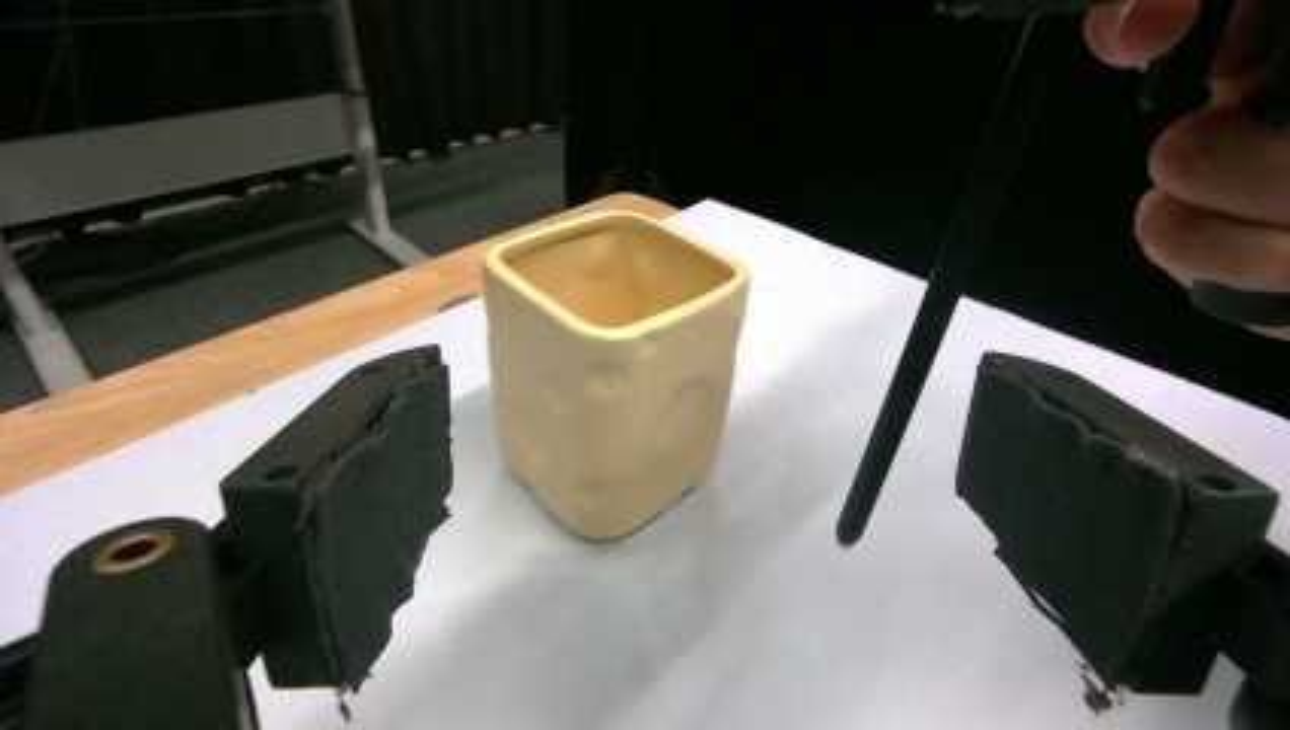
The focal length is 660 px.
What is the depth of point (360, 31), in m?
1.938
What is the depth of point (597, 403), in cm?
22.8
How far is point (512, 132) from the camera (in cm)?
249.4
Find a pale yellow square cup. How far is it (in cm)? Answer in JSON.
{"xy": [616, 390], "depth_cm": 22.6}
